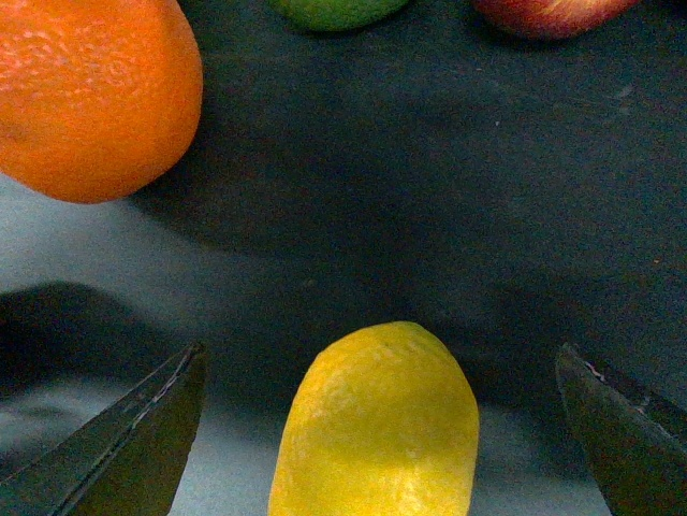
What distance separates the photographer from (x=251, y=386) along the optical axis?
0.483ft

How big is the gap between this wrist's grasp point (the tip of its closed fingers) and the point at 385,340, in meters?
0.005

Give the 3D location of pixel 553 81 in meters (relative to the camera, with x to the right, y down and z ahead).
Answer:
(0.079, -0.068, 0.159)

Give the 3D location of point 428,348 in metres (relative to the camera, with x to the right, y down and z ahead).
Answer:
(0.021, 0.021, 0.103)

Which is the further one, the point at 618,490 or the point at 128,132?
the point at 128,132

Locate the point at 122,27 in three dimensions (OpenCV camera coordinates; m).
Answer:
(-0.062, -0.067, 0.120)

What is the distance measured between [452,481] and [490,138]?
0.12m

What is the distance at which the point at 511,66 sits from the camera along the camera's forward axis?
0.534 feet

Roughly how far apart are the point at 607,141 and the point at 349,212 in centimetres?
9.5

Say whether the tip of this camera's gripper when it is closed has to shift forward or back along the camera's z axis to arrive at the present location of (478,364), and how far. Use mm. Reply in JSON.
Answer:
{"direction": "forward", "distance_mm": 37}

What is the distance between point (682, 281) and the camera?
13.4cm

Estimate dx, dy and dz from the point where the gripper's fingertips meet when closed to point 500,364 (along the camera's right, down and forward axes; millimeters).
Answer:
(42, 10, 36)

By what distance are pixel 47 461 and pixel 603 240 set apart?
15.8 centimetres

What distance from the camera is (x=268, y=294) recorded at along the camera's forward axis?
0.16m

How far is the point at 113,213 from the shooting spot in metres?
0.17

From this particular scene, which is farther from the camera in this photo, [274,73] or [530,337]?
[274,73]

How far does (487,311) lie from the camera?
0.14 m

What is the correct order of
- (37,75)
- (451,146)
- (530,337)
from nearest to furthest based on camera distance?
(37,75) < (530,337) < (451,146)

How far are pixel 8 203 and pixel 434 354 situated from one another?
0.19m

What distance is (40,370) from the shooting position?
161mm

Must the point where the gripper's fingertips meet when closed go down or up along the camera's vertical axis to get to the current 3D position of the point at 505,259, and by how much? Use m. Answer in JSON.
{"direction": "up", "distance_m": 0.024}

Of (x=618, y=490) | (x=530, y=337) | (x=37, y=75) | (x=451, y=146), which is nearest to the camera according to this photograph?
(x=618, y=490)

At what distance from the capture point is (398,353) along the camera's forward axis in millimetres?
100

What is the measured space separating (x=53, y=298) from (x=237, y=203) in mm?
83

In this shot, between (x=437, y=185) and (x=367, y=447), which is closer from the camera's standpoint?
(x=367, y=447)

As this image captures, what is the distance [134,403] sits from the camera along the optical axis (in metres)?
0.08

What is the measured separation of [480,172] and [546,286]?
0.05 m
